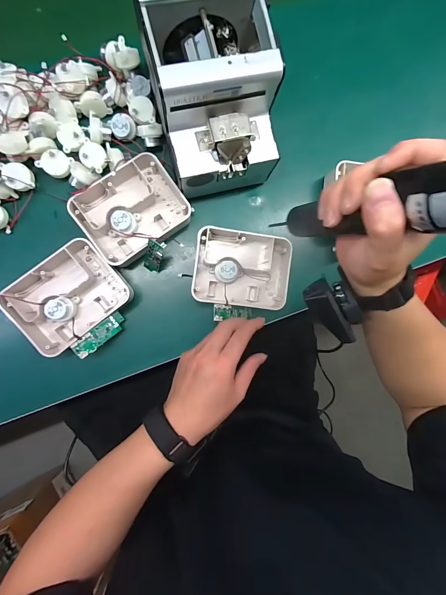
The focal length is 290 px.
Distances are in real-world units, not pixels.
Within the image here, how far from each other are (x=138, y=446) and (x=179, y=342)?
15.1 cm

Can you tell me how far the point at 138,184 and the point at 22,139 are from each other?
0.140 meters

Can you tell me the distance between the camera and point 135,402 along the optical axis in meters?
0.488

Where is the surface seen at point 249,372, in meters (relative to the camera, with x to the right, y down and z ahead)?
(0.033, 0.091, 0.356)

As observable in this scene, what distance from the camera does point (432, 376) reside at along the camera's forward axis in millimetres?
320

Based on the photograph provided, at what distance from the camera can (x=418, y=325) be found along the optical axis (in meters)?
0.311

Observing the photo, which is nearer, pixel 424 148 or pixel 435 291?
pixel 424 148

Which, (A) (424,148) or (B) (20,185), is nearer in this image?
(A) (424,148)

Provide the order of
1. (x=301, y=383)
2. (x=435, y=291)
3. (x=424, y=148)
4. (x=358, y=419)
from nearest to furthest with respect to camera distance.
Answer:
(x=424, y=148), (x=301, y=383), (x=358, y=419), (x=435, y=291)

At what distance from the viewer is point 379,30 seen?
46.7cm

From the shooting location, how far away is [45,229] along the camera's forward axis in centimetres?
41.0

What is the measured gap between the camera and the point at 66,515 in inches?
12.22

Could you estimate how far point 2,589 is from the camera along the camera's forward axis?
289 millimetres

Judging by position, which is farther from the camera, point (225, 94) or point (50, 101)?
point (50, 101)

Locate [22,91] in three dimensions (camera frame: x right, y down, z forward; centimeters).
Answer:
(-23.8, -24.6, 36.1)

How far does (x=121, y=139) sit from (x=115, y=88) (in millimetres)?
59

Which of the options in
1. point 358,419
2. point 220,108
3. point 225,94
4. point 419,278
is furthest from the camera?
point 419,278

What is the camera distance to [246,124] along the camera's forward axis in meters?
0.324

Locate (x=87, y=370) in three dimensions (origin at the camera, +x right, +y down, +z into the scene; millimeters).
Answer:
(-183, 100, 407)

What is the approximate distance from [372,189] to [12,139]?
0.409m

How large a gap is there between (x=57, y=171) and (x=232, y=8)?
10.86 inches

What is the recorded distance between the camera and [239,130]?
12.78 inches

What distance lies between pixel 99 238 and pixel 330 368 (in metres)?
0.510
